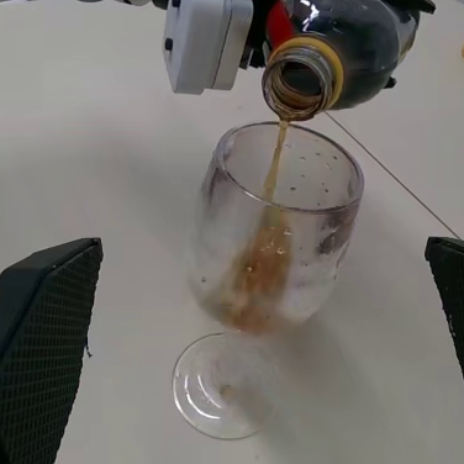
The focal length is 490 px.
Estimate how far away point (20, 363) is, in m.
0.064
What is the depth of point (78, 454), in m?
0.259
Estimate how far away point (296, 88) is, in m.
0.177
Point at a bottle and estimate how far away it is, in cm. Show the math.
Position in the image: (337, 41)
Opposite edges: (265, 26), (387, 83)
Apparent size = √((387 − 265)² + (83 − 26)²) = 135 px
Real size ≈ 5.3 cm
Depth = focal length × real size / apparent size = 490 × 5.3 / 135 = 19.2 cm
